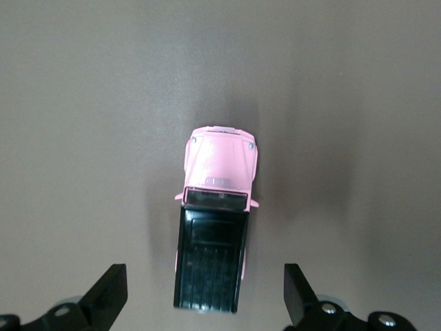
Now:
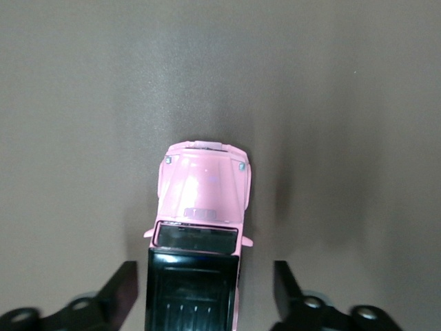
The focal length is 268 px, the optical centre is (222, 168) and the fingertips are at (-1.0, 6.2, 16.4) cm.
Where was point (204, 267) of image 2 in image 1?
[223, 219]
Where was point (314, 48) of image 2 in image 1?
[308, 50]
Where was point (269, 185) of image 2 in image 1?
[270, 164]
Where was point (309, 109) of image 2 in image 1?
[304, 103]
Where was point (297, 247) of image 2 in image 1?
[293, 213]
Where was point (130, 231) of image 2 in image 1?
[157, 200]
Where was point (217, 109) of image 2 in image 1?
[230, 101]
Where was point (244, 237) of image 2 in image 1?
[252, 200]
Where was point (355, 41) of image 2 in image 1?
[341, 44]
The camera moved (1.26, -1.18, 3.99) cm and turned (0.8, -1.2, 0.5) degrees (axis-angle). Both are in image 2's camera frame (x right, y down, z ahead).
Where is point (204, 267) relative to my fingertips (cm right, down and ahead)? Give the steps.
Same point in image 1: (223, 219)
Lens distortion: small
With the camera's turn undone = (223, 219) rotated by (-0.8, 1.2, -0.5) degrees = (229, 223)
Shift in y = 223 - 267 = -44 px
Pixels from centre = 223 - 168 = 55 px
Depth = (focal length * move down - pixels from centre * move ahead) / shift = (268 * (-1.18) - 55 * 3.99) / (-44) = (-316.24 - 219.45) / (-44) = -535.69 / (-44) = 12.2 cm
Right of the camera = (x - centre x) * depth / focal length = (204 - 222) * 12.2 / 268 = -0.8 cm
Down from the camera = (y - centre y) * depth / focal length = (267 - 168) * 12.2 / 268 = 4.5 cm
From the fingertips = (right, down, depth) - fingertips = (-0.8, 4.5, 12.2) - (-1.0, 6.2, 16.4) = (0.2, -1.7, -4.2) cm
Is that point where the fingertips would close? no
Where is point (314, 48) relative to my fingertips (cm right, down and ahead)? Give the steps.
Same point in image 1: (308, 50)
Lens distortion: small
With the camera's turn undone = (308, 50) rotated by (-0.8, 1.2, -0.5) degrees = (313, 53)
Shift in y = 53 - 48 = 5 px, too small to triangulate
Estimated depth ~ 15.7 cm
Right of the camera = (x - centre x) * depth / focal length = (314 - 222) * 15.7 / 268 = 5.4 cm
Down from the camera = (y - centre y) * depth / focal length = (48 - 168) * 15.7 / 268 = -7.0 cm
From the fingertips = (right, down, depth) - fingertips = (5.4, -7.0, 15.7) - (-1.0, 6.2, 16.4) = (6.4, -13.2, -0.7) cm
Is that point where the fingertips would close? no
